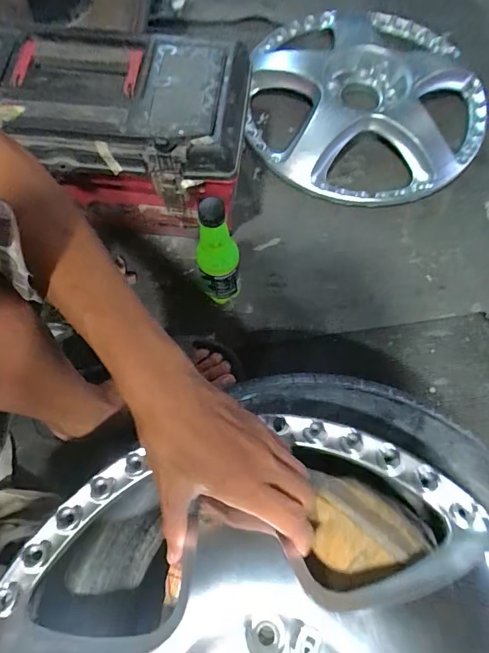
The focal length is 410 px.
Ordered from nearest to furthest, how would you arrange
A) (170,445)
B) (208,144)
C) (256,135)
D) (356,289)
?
(170,445), (208,144), (356,289), (256,135)

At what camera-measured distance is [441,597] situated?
0.26 metres

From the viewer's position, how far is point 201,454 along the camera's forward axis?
0.881 feet

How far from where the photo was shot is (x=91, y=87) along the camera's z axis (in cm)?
51.7

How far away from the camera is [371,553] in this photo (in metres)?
0.32

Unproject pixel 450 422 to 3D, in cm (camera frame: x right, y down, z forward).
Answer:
(21.0, 9.8, 41.4)

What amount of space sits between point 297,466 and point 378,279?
41.3 cm

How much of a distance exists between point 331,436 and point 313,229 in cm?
40.4

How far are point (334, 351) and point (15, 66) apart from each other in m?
0.56

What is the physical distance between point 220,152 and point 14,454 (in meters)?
0.47

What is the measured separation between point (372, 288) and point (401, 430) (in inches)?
11.30

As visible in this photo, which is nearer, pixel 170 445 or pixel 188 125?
pixel 170 445

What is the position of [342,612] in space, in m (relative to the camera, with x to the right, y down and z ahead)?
(0.063, 0.184, 0.260)

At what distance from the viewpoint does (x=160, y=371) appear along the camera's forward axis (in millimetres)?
284

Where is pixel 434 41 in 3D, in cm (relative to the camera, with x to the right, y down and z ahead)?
(35.9, -53.8, 77.7)

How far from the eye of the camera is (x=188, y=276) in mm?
662

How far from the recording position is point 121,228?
0.66m

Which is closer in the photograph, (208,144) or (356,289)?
(208,144)

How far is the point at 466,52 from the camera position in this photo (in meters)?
0.74

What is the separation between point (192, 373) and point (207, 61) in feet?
1.44

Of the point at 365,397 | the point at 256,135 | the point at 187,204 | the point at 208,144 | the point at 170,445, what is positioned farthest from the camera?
the point at 256,135

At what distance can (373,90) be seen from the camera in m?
0.76

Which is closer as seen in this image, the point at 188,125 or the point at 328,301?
the point at 188,125
